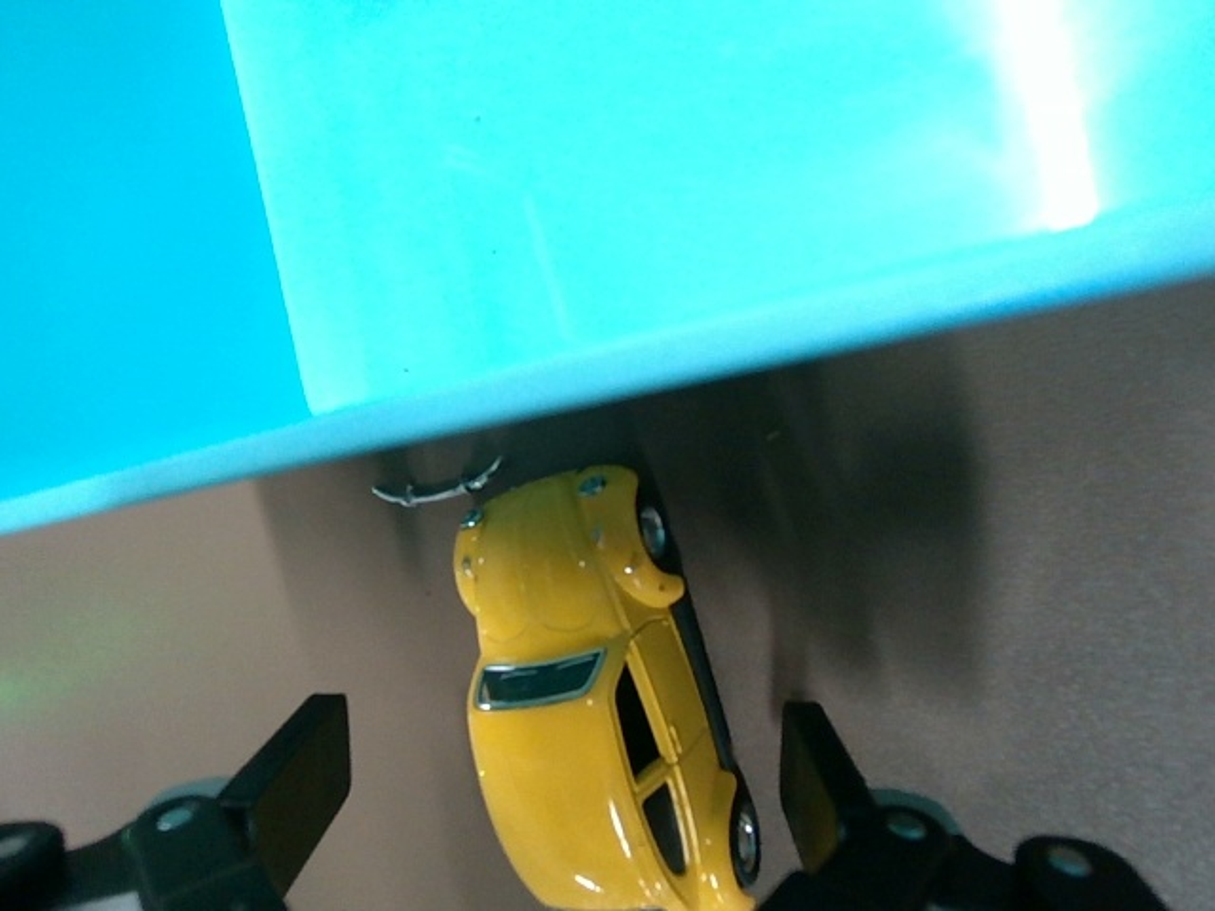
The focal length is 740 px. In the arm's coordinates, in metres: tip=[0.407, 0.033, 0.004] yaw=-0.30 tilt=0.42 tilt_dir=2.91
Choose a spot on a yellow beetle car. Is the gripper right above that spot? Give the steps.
Yellow beetle car: pixel (617, 801)
Spot straight below the gripper: (567, 741)
Error right in the picture ~ 0.022 m
Error up in the picture ~ 0.003 m
Picture right, in the arm's axes = (cos(yaw), sin(yaw)) = (cos(-0.30), sin(-0.30)) = (0.955, -0.296)
Picture up, in the arm's axes = (-sin(yaw), cos(yaw)) = (0.296, 0.955)
Move = error right * picture right + error up * picture up = 0.022 * (0.955, -0.296) + 0.003 * (0.296, 0.955) = (0.022, -0.004) m
Goal = tip + move = (0.407, 0.033) + (0.022, -0.004) = (0.429, 0.029) m
Distance to move = sqrt(0.022**2 + (-0.004)**2) = 0.022 m
Lined up (within 0.02 m)? 0.022 >= 0.02, so no
